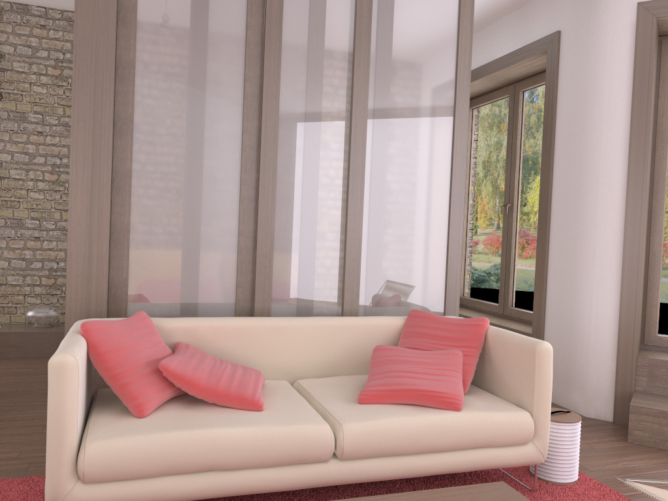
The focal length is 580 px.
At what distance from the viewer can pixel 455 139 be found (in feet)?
12.1

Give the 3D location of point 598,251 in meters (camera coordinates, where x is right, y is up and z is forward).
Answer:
(1.86, -0.01, 4.07)

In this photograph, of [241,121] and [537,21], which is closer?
[241,121]

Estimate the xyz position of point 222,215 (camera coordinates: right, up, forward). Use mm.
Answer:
(-649, 202, 3354)

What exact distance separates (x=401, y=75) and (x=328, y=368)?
1827 mm

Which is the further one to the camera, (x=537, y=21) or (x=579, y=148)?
(x=537, y=21)

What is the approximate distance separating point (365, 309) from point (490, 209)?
2.85 metres

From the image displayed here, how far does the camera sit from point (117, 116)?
124 inches

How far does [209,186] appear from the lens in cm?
332

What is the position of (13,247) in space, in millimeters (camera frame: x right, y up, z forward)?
(-3022, 28, 5452)

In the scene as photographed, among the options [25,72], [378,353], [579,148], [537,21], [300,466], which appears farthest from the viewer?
[25,72]

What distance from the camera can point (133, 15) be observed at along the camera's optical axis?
10.3ft

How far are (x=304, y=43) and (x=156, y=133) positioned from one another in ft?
3.35

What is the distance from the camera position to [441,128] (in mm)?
3682

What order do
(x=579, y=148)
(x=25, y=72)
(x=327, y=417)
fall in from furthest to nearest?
(x=25, y=72) > (x=579, y=148) > (x=327, y=417)

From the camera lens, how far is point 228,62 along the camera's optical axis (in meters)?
3.33

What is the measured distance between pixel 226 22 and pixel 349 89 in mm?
811

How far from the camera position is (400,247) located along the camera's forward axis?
3.62 metres

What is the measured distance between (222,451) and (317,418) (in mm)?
438

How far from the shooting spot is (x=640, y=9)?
3910mm

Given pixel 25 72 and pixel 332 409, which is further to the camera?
pixel 25 72

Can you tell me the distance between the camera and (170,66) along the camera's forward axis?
10.6 ft

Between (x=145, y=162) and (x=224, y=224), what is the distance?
1.79ft
